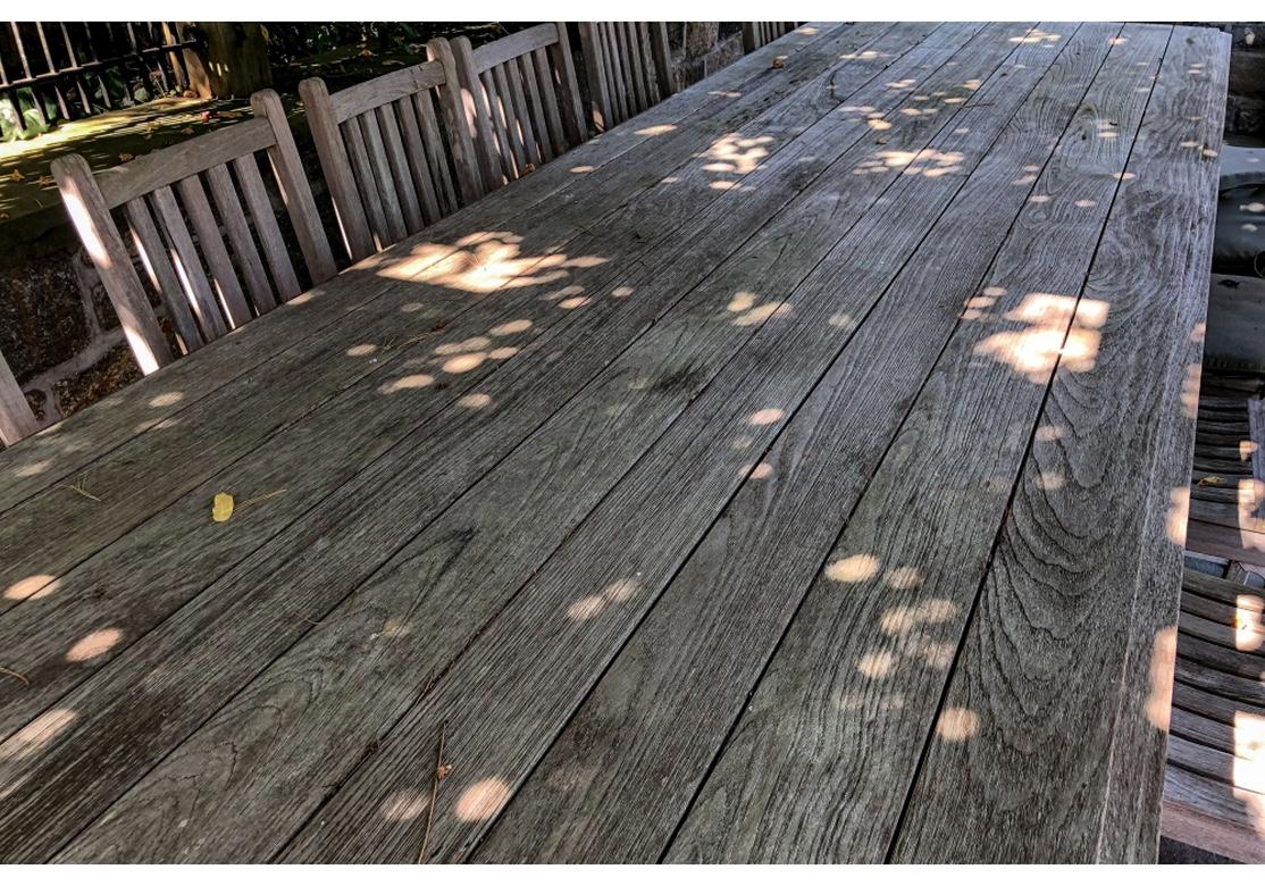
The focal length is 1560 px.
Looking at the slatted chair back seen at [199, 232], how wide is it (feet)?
roughly 1.4 ft
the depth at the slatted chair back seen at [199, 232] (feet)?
Looks like 9.7 ft.
